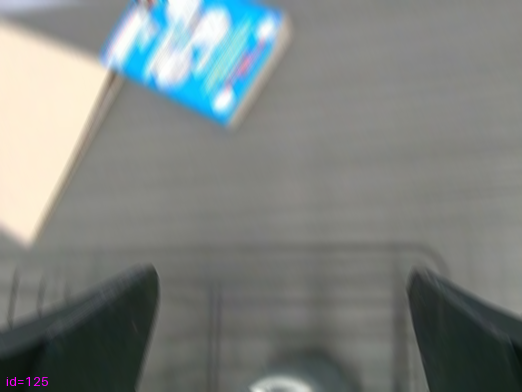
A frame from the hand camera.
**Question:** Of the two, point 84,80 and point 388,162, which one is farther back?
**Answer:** point 84,80

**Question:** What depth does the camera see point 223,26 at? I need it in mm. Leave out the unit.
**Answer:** 502

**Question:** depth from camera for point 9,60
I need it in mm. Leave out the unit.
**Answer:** 595

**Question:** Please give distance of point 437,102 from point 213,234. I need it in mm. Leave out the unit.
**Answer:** 267

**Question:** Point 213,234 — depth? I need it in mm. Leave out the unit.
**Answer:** 467

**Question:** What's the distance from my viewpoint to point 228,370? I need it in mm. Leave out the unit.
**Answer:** 423

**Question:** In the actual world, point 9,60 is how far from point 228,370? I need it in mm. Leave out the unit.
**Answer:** 486

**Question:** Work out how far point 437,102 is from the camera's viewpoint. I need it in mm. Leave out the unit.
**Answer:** 434

